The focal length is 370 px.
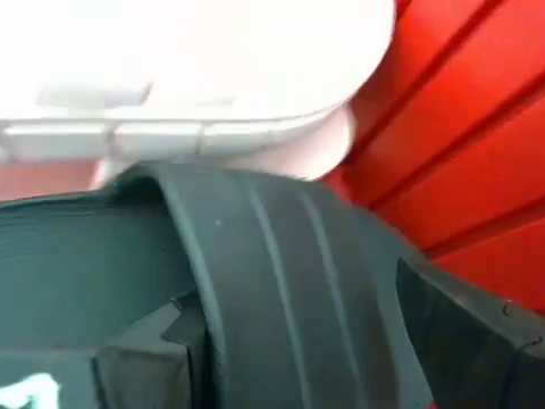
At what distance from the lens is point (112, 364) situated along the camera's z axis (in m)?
0.038

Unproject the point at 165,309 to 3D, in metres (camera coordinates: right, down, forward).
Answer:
(-0.020, 0.020, 0.070)

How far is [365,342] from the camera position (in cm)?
9.4

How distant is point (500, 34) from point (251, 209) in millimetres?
102

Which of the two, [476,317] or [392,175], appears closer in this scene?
[476,317]

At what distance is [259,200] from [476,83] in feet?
0.312

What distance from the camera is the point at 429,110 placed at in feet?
0.489

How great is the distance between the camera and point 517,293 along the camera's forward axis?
0.418 feet

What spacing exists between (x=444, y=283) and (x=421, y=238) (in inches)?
3.59

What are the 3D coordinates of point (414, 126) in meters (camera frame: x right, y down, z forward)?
(0.063, -0.034, 0.158)

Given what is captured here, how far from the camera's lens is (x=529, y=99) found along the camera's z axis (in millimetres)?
112

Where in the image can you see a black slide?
(60, 331)

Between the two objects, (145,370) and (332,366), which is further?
(332,366)

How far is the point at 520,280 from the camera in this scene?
0.126m

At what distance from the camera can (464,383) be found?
70mm

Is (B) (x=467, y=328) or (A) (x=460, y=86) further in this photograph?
(A) (x=460, y=86)

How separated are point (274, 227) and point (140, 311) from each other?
5.3 centimetres

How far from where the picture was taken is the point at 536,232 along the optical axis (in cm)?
11.7
